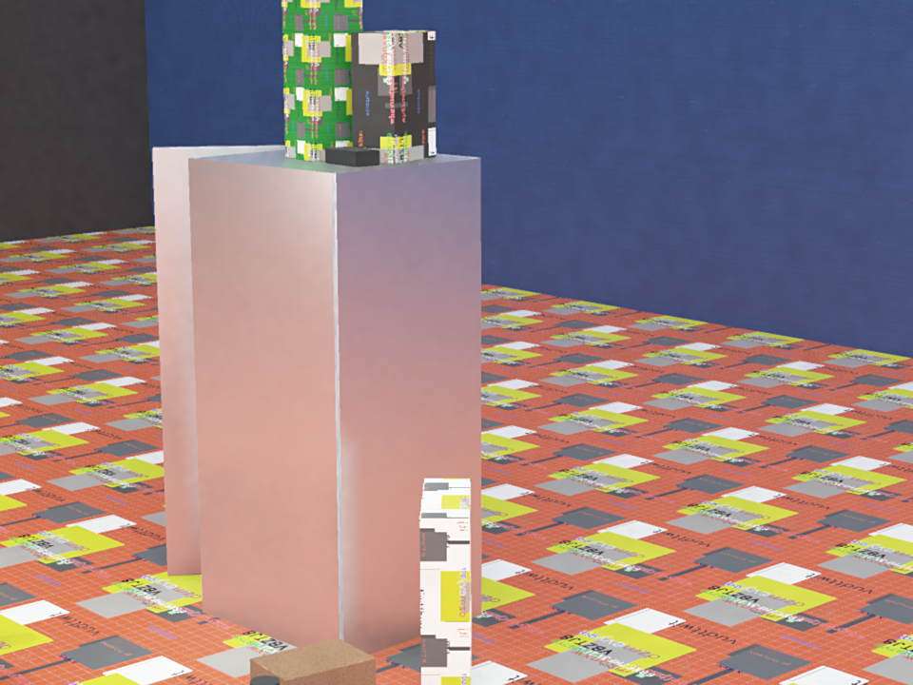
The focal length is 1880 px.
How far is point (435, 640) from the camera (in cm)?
207.6
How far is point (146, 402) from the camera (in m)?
3.632
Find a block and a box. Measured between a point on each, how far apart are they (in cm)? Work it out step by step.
Block: pixel (352, 156), depth ≈ 221.5 cm
Box: pixel (394, 93), depth ≈ 223.2 cm
Gap across the image ≈ 9.1 cm
Depth gap = 223.2 - 221.5 = 1.7 cm
Total distance = √(gap across the image² + depth gap²) = √(9.1² + 1.7²) = 9.3 cm
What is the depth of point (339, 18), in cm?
226.4
